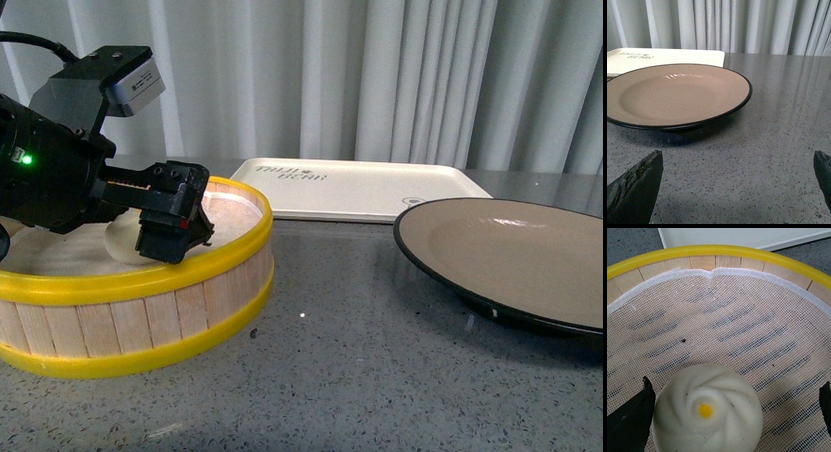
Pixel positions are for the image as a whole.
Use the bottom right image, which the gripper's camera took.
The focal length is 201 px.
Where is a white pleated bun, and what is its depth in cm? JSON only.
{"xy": [706, 414], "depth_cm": 8.6}
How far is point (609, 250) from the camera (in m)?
0.218
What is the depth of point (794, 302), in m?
0.139
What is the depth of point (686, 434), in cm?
8.4
